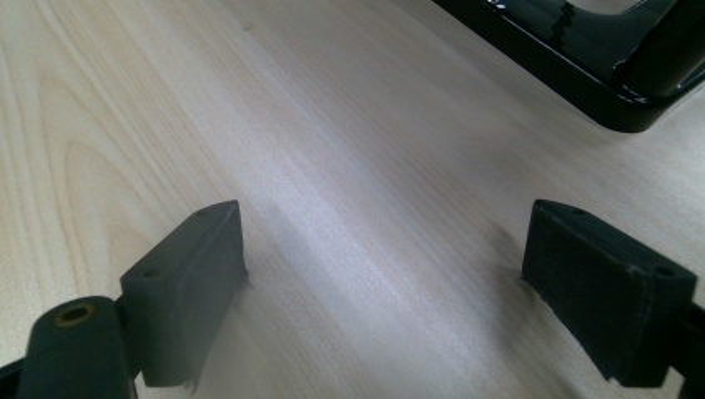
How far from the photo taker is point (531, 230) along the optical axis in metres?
0.09

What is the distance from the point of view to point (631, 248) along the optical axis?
6.6 cm

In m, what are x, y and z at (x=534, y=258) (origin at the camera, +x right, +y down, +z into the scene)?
(0.043, 0.014, 0.086)

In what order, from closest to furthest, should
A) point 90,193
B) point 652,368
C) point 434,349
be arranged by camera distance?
point 652,368
point 434,349
point 90,193

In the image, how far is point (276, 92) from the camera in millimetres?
137

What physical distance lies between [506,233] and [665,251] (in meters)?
0.04

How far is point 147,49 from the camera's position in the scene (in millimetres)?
150

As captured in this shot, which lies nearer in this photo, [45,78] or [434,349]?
[434,349]

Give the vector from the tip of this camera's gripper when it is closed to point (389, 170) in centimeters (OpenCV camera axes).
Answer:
(0.4, -1.6, 0.7)

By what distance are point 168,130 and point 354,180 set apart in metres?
0.07

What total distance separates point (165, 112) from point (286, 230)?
2.70 inches

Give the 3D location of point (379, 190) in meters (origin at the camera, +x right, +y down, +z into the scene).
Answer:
(0.009, -0.003, 0.116)

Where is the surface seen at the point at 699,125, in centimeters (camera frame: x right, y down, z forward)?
(12.1, -2.6, 12.5)

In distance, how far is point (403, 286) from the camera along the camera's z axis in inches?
3.97

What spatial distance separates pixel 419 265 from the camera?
10.4 cm

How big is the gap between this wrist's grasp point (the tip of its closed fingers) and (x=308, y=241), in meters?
0.02

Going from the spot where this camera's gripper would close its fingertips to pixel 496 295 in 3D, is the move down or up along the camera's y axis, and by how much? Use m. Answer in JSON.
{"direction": "down", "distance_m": 0.020}

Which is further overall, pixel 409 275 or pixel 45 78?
pixel 45 78

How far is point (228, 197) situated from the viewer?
0.380 ft

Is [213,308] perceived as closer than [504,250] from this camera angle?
Yes

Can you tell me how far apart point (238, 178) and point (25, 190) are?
70mm

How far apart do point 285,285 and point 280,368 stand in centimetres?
2.1

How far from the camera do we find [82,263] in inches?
4.17

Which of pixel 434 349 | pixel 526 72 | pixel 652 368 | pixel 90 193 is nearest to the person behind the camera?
pixel 652 368

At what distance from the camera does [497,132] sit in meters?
0.12

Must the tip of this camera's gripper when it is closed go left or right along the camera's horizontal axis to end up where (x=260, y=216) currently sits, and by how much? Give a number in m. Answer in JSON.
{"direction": "left", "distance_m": 0.037}

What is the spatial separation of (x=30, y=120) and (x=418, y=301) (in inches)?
5.99
